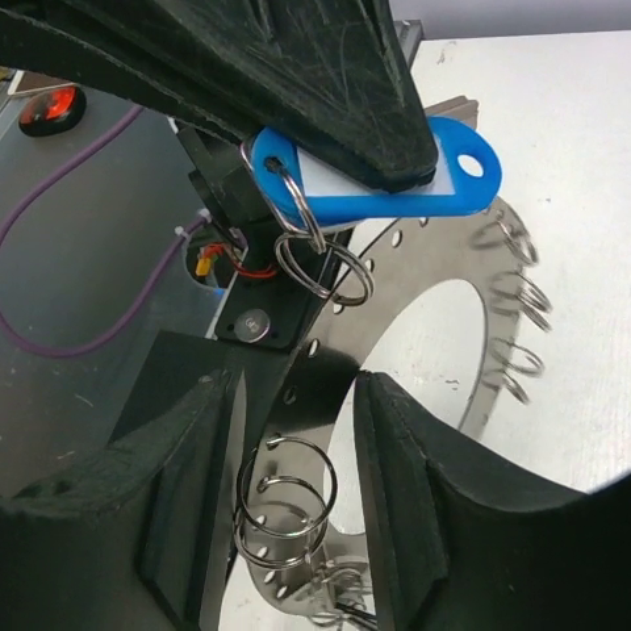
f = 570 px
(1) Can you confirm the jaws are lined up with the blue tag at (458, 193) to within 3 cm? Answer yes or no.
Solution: no
